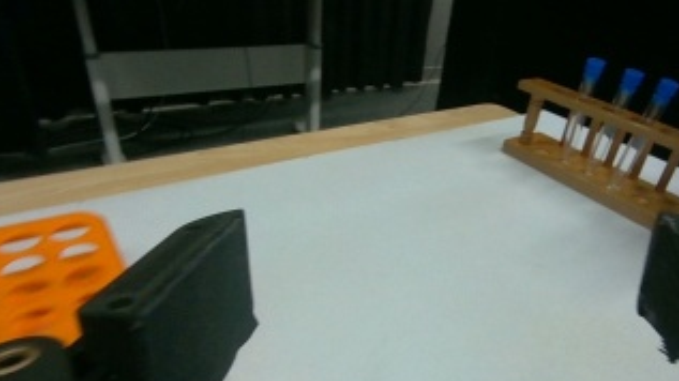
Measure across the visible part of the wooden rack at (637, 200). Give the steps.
Real size ≈ 8.9 cm
Opposite edges: (612, 209), (645, 121)
Size in pixels = sqrt((645 - 612)^2 + (209 - 121)^2) = 94 px
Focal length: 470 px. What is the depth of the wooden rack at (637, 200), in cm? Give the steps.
Distance = focal length * real size / size in pixels = 470 * 8.9 / 94 = 44.5 cm
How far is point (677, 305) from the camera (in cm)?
8.4
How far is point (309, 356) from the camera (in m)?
0.264
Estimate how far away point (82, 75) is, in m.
1.749
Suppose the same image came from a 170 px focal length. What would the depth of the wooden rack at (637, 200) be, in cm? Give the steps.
Distance = focal length * real size / size in pixels = 170 * 8.9 / 94 = 16.1 cm
